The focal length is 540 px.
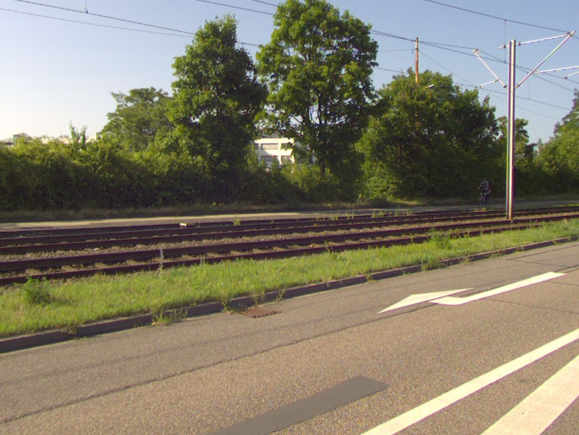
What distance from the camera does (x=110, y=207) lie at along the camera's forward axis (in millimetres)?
22642

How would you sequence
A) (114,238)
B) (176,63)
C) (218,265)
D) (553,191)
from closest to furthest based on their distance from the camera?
(218,265) → (114,238) → (176,63) → (553,191)

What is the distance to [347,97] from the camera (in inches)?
1220

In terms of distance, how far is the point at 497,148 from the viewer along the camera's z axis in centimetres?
4344

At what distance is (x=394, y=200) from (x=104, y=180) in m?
20.0

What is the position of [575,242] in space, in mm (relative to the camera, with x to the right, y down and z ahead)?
(7113, 547, 14945)

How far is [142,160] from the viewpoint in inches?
961

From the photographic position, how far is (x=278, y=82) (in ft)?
109

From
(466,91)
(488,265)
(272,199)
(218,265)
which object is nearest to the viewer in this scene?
(218,265)

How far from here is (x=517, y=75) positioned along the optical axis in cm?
2410

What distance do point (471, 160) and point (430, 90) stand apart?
736 centimetres

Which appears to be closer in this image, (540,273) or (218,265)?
(218,265)

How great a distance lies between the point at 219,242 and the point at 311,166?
21.0 metres

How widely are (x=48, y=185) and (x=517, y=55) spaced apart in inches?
793

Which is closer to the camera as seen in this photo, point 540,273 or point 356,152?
point 540,273

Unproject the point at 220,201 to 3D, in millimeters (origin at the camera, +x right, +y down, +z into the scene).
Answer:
(-3412, -738, 26672)

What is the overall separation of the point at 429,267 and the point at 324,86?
799 inches

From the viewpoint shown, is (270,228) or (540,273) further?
(270,228)

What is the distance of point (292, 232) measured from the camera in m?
16.7

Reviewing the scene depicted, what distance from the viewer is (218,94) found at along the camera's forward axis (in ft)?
85.9

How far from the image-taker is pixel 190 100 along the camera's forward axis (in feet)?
81.1

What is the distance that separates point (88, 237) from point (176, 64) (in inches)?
544

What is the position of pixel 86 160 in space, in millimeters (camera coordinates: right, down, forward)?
(-8711, -2344, 22267)
